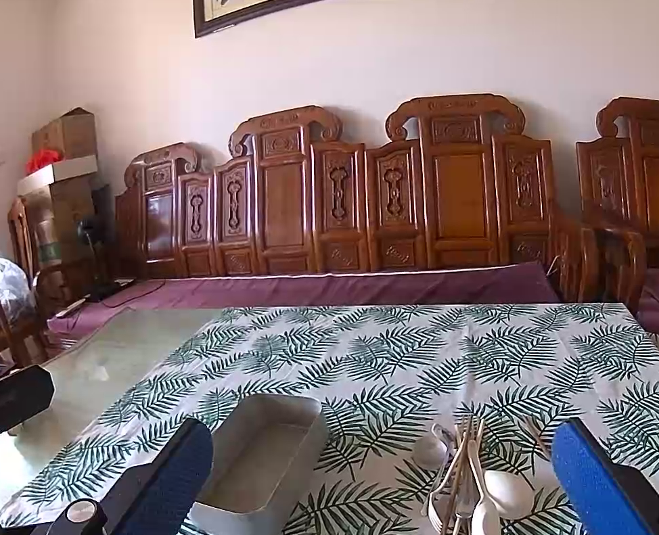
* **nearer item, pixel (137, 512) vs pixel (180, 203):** pixel (137, 512)
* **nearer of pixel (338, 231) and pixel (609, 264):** pixel (609, 264)
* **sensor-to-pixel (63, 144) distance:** 1.9m
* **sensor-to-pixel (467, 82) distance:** 1.4m
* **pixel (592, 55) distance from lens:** 1.2m
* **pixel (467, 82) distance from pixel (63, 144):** 2.0m
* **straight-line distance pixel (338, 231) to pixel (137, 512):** 1.6m
